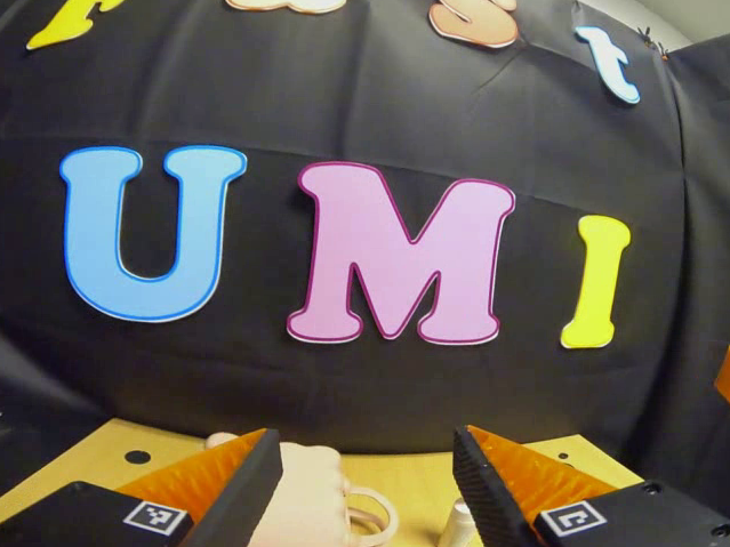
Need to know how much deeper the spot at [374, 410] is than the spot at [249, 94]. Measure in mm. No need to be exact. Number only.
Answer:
135
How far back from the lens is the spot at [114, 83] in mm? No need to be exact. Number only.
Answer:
451
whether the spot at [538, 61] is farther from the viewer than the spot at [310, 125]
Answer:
yes
